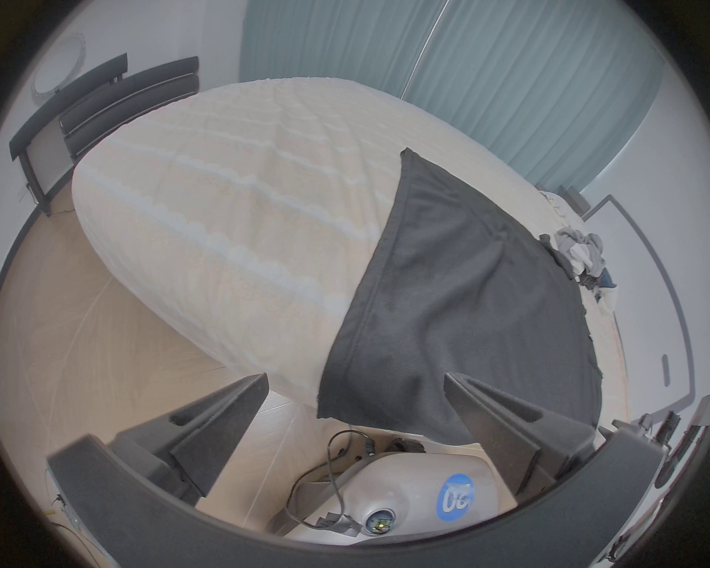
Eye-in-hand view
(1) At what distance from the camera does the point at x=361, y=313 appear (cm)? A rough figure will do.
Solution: 14
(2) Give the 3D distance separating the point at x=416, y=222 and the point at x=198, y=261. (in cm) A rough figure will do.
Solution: 22
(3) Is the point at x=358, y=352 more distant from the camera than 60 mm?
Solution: Yes
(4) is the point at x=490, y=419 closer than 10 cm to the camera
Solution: Yes
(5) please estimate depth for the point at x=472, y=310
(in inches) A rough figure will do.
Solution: 7
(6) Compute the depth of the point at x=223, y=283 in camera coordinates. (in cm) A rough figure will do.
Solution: 12
